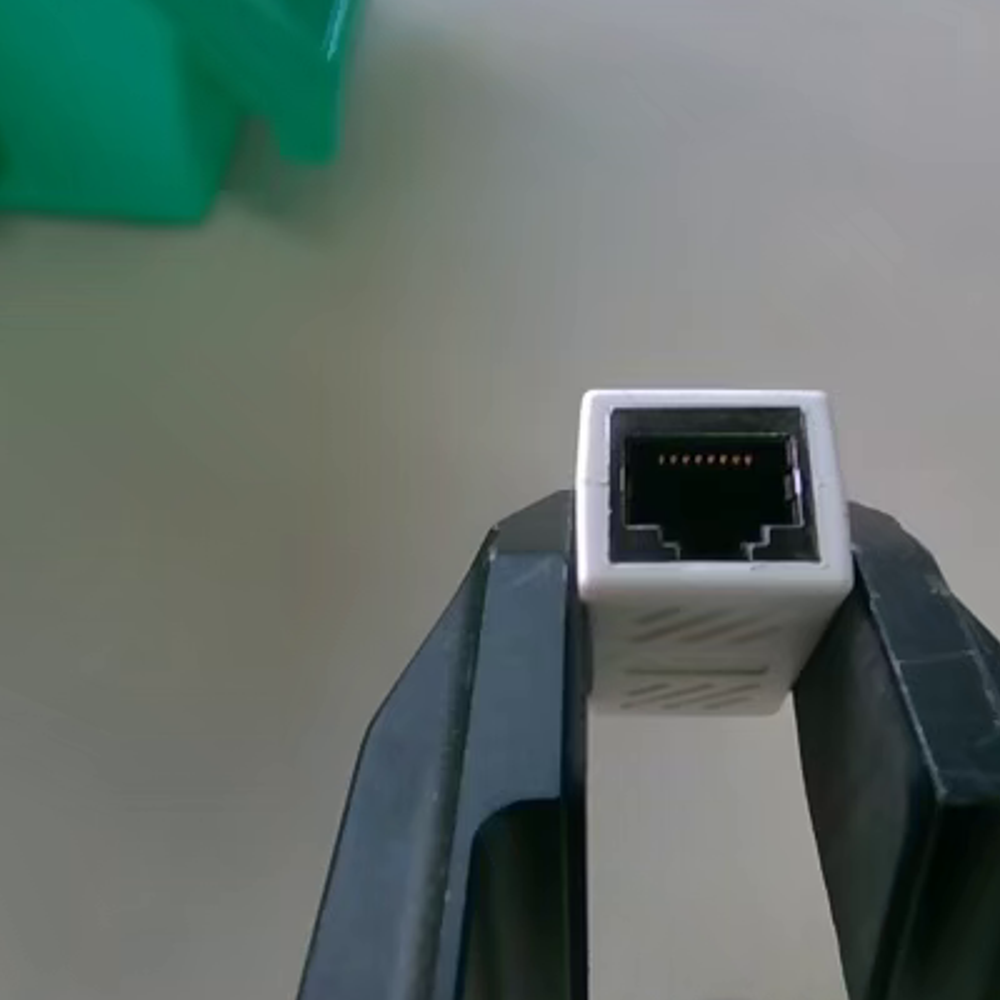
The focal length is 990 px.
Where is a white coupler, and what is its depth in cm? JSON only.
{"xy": [706, 531], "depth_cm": 8.0}
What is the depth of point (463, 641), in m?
0.070
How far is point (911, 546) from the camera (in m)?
0.080
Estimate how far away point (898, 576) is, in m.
0.076
